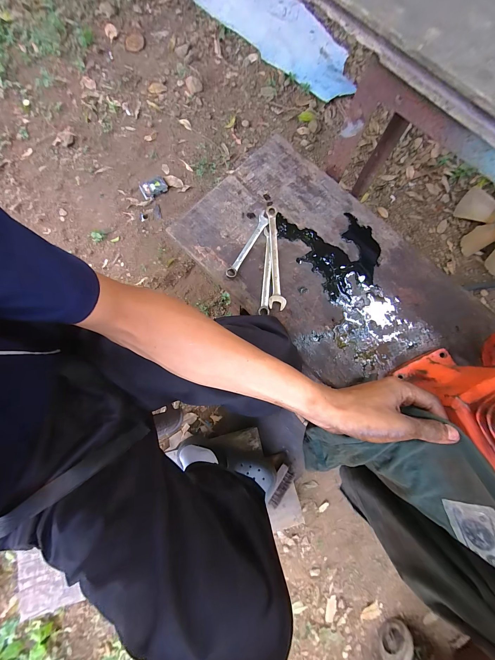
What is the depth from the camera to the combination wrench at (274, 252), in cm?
42.7
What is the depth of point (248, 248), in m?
0.432
